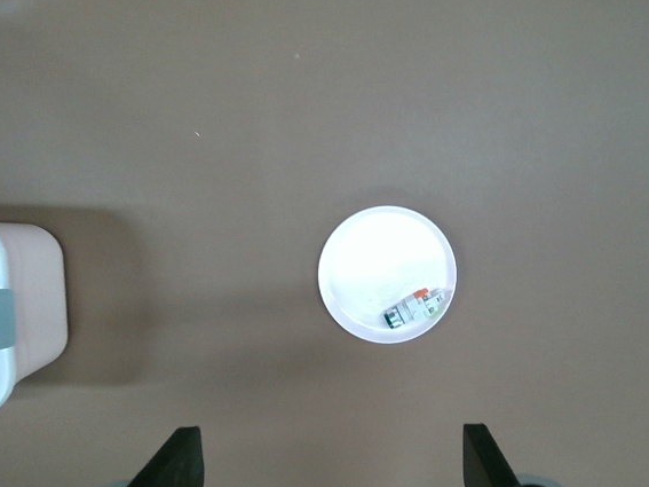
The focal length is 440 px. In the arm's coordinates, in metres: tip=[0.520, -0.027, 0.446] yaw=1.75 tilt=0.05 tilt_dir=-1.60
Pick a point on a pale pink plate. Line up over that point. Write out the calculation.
Pale pink plate: at (365, 266)
Where the gripper would land: (365, 280)
Gap right in the image: about 0.000 m
Gap up in the image: about 0.019 m
Image right, in the arm's axes = (cos(yaw), sin(yaw)) = (cos(1.75), sin(1.75)) = (-0.178, 0.984)
Image up, in the arm's axes = (-sin(yaw), cos(yaw)) = (-0.984, -0.178)
Move = gap right * image right + gap up * image up = 0.000 * (-0.178, 0.984) + 0.019 * (-0.984, -0.178) = (-0.019, -0.003) m
New position = tip + move = (0.520, -0.027) + (-0.019, -0.003) = (0.501, -0.030) m
Length of the move = sqrt((-0.019)^2 + (-0.003)^2) = 0.019 m
Lined up already (within 0.02 m)? 0.019 < 0.02, so yes
